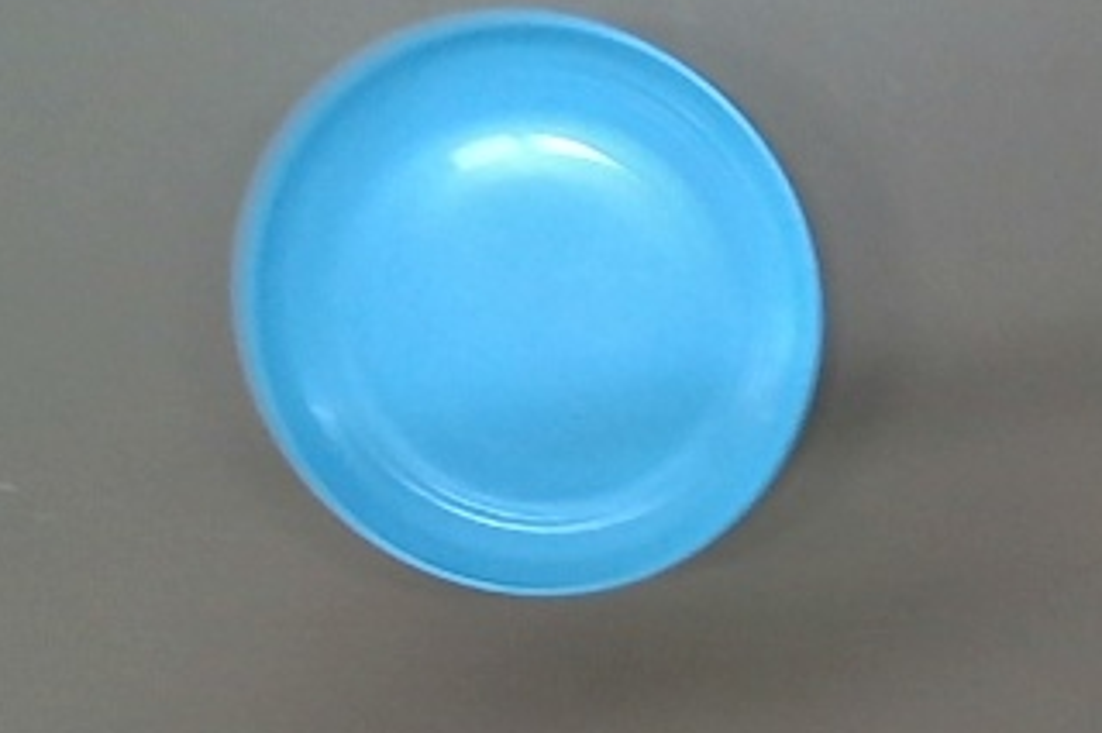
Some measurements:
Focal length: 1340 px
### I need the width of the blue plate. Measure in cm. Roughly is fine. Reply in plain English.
Approximately 20 cm.

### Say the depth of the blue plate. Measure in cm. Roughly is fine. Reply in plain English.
Looks like 47 cm.

